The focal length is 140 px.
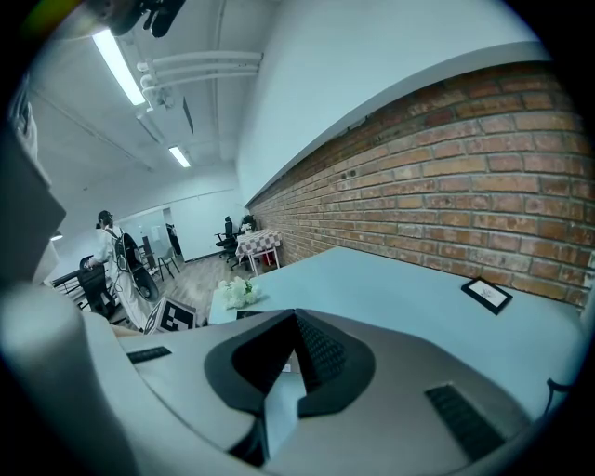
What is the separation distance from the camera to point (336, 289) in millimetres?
501

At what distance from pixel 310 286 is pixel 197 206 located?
15.938 feet

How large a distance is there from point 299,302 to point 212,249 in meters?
4.766

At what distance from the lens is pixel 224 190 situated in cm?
421.2

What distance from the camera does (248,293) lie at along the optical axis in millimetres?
499

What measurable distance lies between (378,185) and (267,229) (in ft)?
7.855

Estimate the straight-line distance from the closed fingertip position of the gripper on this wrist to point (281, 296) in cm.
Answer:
46.4

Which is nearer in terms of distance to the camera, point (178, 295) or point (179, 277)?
point (178, 295)

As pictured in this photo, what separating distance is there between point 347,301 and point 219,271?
10.547 ft

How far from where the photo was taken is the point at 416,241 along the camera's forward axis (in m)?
0.482

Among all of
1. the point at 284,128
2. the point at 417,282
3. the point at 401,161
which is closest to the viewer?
the point at 417,282

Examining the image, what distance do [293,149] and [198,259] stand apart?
483.1 cm

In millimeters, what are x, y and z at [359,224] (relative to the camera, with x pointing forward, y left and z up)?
(749, -349, 64)

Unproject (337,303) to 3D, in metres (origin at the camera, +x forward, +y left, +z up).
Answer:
(0.425, -0.133, -0.224)

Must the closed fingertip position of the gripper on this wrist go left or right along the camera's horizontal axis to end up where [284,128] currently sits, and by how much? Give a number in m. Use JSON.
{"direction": "left", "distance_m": 0.097}

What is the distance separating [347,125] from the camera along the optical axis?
0.555 m

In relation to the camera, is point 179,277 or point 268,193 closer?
point 268,193

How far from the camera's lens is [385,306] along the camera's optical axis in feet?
1.155

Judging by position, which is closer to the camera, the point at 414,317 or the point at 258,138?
the point at 414,317

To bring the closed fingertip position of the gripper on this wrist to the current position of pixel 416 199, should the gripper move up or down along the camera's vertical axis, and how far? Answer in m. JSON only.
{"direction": "up", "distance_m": 0.197}

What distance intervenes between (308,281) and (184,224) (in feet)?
16.239

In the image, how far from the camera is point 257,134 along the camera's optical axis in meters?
1.477

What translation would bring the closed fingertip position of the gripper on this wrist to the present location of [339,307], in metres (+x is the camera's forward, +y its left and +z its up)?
(0.299, -0.141, -0.175)

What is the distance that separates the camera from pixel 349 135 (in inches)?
24.47

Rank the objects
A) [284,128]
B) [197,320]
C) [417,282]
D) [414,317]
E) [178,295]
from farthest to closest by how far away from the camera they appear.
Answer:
[178,295]
[284,128]
[417,282]
[414,317]
[197,320]

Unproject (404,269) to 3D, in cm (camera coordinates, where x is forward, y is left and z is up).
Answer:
(49.5, -45.2, -14.0)

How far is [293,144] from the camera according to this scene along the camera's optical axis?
871mm
